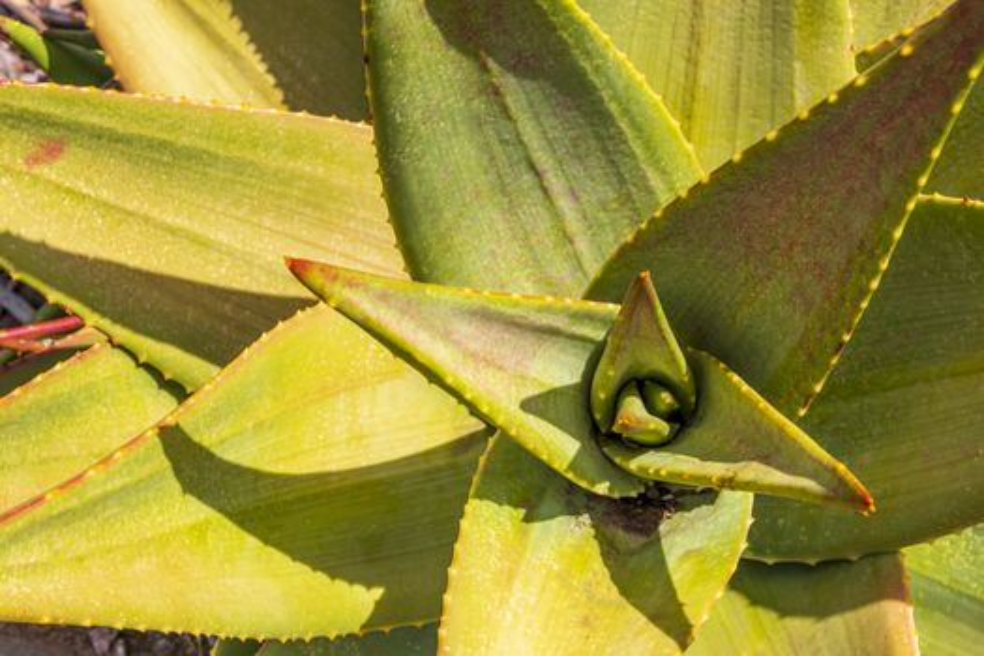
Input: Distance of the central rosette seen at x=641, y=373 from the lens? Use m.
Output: 0.776 metres
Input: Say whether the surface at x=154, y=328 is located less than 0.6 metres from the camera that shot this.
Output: No
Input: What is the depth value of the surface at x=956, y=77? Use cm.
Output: 67.6 centimetres
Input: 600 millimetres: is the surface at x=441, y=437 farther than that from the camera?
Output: Yes
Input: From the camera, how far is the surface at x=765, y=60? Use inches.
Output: 35.1 inches
